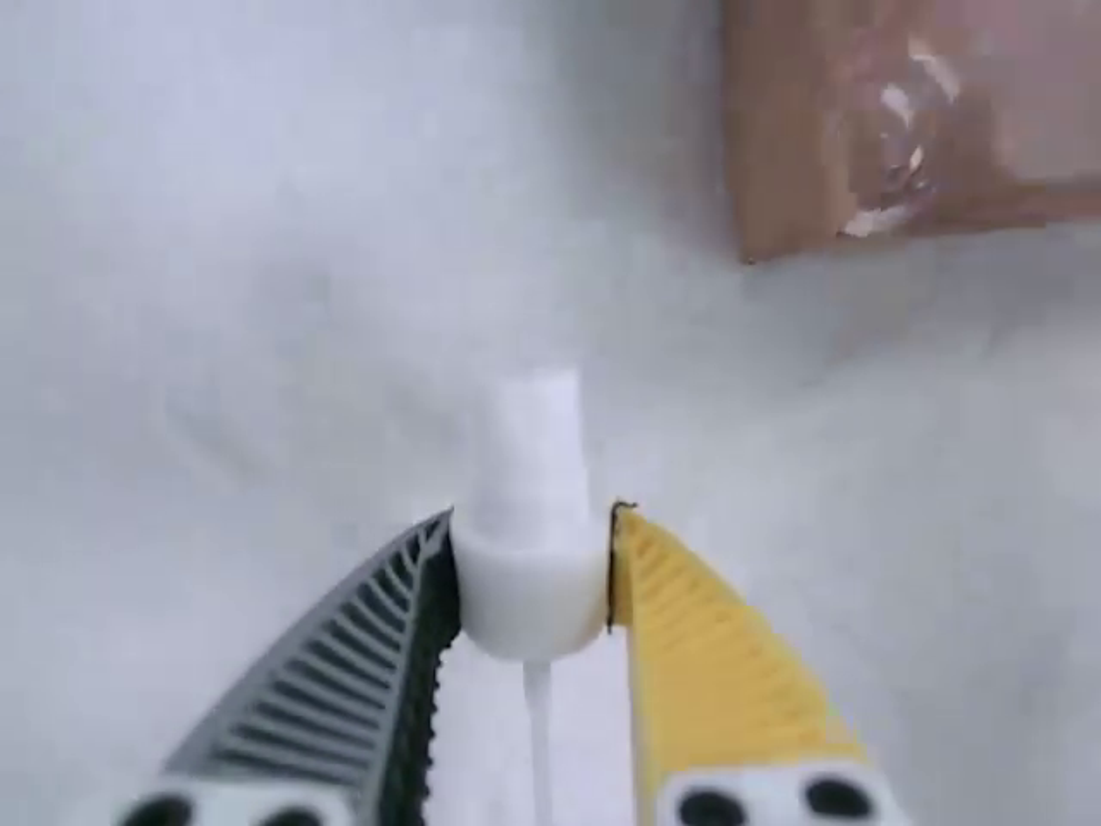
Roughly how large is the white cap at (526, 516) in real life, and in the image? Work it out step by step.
Actual size ≈ 4.2 cm
Edges: (509, 381), (545, 660)
Size in the image = √((545 − 509)² + (660 − 381)²) = 281 px
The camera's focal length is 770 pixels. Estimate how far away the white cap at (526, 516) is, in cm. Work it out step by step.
Depth = focal length × actual size ÷ size in the image = 770 × 4.2 ÷ 281 = 11.5 cm
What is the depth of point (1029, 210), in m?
0.126
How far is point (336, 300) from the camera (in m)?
0.173
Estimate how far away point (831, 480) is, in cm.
17.9
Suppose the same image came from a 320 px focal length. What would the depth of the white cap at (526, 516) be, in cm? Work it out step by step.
Depth = focal length × actual size ÷ size in the image = 320 × 4.2 ÷ 281 = 4.8 cm
